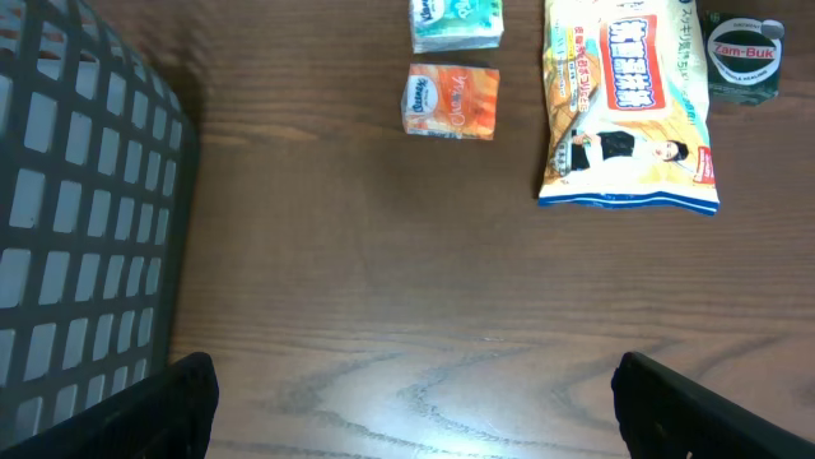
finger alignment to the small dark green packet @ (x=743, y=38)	right by 10.3 inches / up by 2.6 inches
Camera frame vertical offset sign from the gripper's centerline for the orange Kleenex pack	up
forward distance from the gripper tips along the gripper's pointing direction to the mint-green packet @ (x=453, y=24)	11.7 inches
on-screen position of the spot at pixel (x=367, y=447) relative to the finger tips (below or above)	below
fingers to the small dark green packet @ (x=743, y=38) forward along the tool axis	11.3 inches
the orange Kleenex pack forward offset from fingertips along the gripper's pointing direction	10.6 inches
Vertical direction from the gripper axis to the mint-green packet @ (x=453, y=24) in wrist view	up
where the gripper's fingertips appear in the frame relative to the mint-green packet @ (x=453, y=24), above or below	below
